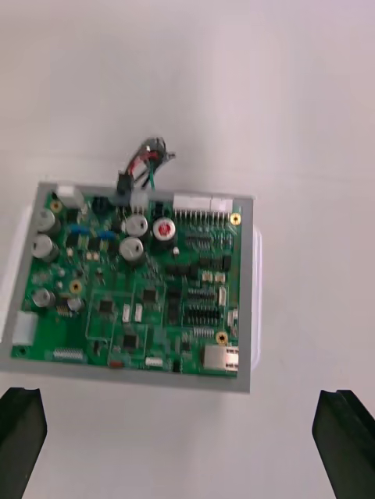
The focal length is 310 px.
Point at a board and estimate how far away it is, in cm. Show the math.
Location: (185, 302)
Edge pixels: (28, 277), (239, 291)
Size in pixels = √((239 − 28)² + (291 − 277)²) = 211 px
Actual size ≈ 17.2 cm
Distance = focal length × actual size / size in pixels = 310 × 17.2 / 211 = 25.3 cm
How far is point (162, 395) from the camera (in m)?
0.355
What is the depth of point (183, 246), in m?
0.257
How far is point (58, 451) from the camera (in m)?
0.337
